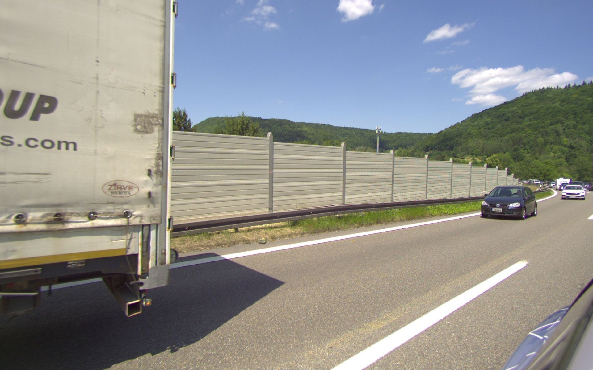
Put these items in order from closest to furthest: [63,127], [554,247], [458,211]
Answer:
[63,127] < [554,247] < [458,211]

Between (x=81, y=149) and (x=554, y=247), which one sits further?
(x=554, y=247)

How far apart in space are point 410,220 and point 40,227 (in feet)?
39.8

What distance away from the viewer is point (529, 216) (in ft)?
46.5

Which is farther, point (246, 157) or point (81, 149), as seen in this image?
point (246, 157)

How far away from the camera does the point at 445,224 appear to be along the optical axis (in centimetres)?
1116

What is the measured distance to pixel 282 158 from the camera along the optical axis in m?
11.4

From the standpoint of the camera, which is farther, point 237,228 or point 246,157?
point 246,157

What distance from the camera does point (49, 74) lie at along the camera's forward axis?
2.09 m

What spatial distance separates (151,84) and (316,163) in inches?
400

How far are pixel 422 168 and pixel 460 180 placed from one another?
621 cm

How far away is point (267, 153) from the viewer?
429 inches

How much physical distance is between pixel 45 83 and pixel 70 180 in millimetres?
646

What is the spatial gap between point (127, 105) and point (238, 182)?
787 centimetres

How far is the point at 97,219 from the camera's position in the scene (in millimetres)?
2260

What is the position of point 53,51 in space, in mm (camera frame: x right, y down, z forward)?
(-1645, -859, 2107)

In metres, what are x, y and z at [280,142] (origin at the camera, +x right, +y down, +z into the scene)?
(-0.43, -1.38, 11.26)

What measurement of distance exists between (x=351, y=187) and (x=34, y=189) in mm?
12739

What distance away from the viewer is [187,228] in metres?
7.28

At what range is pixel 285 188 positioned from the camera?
1151 cm

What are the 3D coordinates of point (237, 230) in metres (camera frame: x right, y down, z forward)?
(-1.47, 1.25, 8.11)

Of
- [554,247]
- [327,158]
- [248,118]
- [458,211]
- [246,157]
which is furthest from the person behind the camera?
[248,118]

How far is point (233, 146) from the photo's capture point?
33.0 ft
